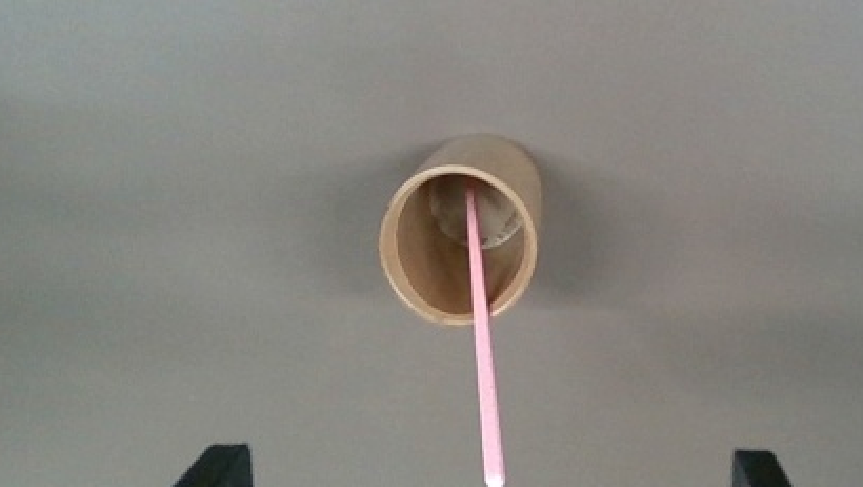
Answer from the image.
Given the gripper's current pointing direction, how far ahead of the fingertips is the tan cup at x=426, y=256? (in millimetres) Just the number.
299

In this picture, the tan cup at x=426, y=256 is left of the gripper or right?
left

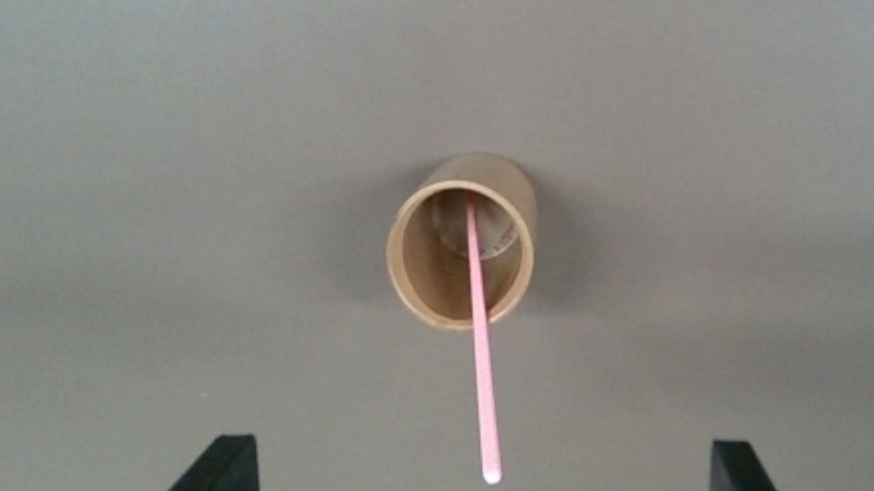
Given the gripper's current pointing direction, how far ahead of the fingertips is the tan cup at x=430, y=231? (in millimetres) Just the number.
343

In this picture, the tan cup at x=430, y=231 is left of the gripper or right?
left

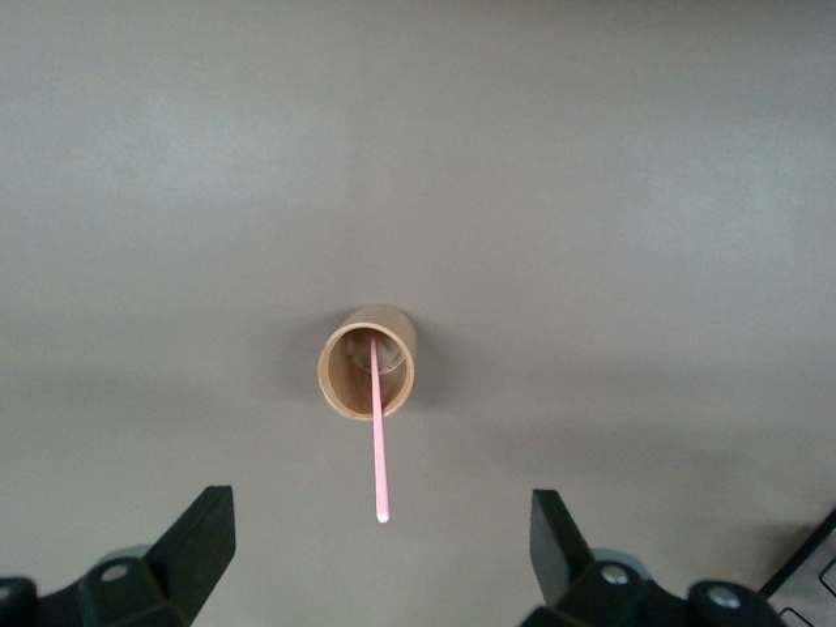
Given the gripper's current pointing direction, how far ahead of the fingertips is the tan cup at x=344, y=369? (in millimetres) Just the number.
313

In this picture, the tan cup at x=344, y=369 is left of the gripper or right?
left

